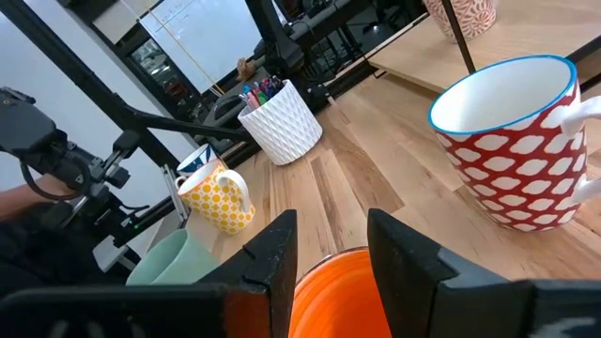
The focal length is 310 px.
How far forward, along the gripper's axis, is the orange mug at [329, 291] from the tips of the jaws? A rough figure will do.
5cm
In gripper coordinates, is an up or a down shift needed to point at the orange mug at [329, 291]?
down
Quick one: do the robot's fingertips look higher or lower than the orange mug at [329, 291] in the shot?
higher
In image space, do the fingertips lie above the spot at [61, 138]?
no
